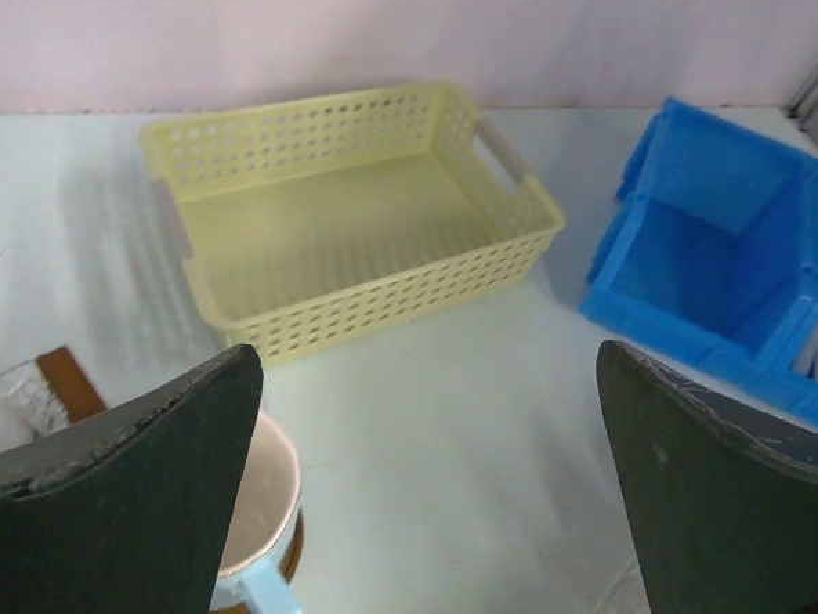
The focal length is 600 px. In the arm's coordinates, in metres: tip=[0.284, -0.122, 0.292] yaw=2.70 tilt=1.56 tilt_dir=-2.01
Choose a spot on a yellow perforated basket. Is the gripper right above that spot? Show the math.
Yellow perforated basket: at (353, 226)
Spot straight below the gripper: (346, 603)
Offset right in the picture ~ -0.024 m
Offset up in the picture ~ 0.316 m
Picture right, in the arm's axes = (cos(yaw), sin(yaw)) = (cos(2.70), sin(2.70)) = (-0.904, 0.427)
Picture up, in the arm's axes = (-sin(yaw), cos(yaw)) = (-0.427, -0.904)
Move = offset right * picture right + offset up * picture up = -0.024 * (-0.904, 0.427) + 0.316 * (-0.427, -0.904) = (-0.113, -0.296) m
New position = tip + move = (0.284, -0.122) + (-0.113, -0.296) = (0.171, -0.418) m
Length of the move = sqrt((-0.113)**2 + (-0.296)**2) = 0.317 m
Lined up (within 0.02 m)? 0.317 >= 0.02, so no
